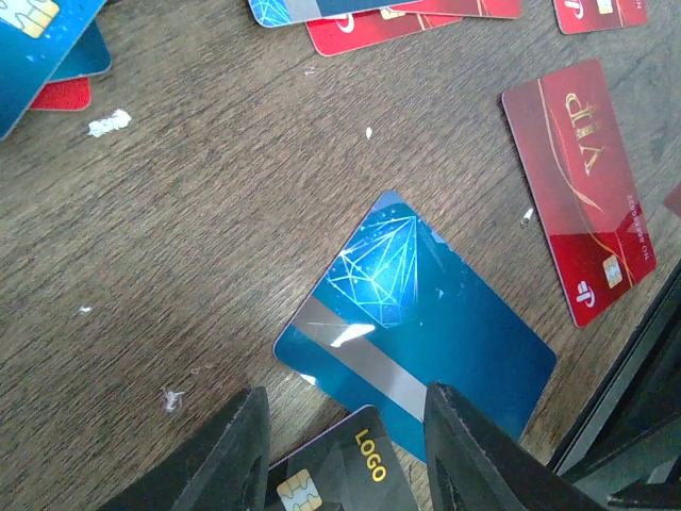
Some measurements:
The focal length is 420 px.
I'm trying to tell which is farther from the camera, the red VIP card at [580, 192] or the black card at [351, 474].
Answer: The red VIP card is more distant.
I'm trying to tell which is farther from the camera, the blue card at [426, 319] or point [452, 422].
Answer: The blue card at [426, 319] is more distant.
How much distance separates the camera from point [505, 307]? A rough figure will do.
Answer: Somewhere near 13 centimetres.
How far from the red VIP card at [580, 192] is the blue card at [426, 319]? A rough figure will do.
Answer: They're about 8 centimetres apart.
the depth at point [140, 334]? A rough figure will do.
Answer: 9 centimetres, roughly.
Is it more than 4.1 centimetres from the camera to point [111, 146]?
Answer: Yes
